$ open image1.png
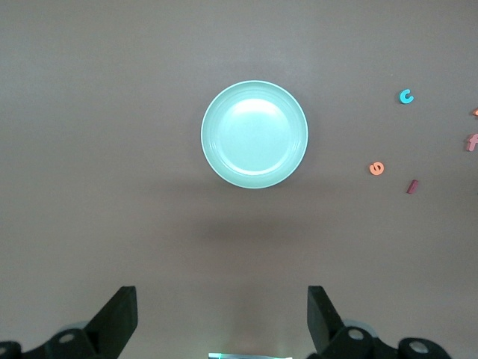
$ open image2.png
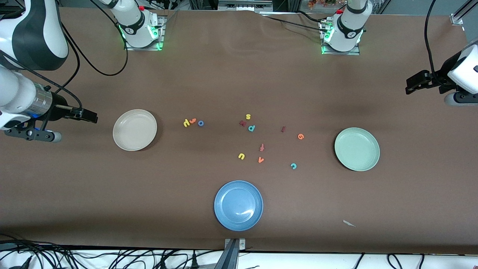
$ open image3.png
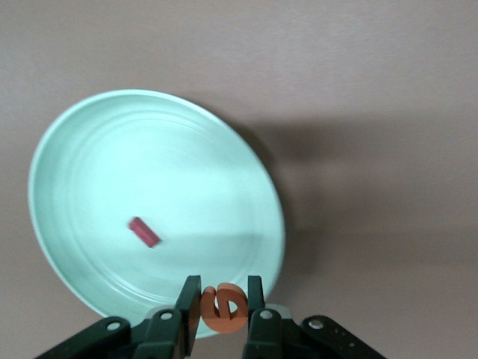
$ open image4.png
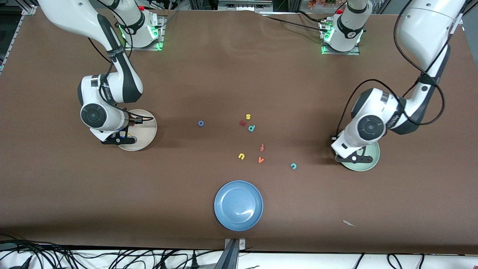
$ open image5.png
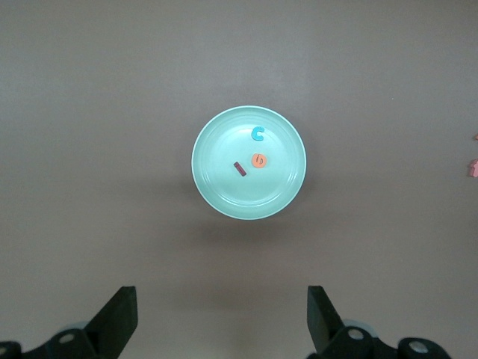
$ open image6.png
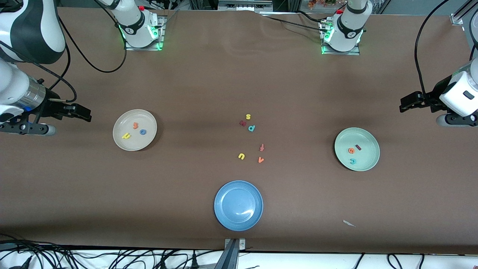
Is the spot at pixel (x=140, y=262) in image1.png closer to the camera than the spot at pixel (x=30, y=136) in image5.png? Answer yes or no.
no
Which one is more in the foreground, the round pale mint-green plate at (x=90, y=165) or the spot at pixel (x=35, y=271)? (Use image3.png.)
the round pale mint-green plate at (x=90, y=165)
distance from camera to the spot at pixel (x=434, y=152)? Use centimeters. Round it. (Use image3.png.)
19 cm
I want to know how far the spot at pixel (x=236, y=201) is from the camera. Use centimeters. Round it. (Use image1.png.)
59 cm
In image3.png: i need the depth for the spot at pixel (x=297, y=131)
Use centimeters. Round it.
20 cm
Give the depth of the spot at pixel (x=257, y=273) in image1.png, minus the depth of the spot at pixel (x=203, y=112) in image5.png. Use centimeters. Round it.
11 cm
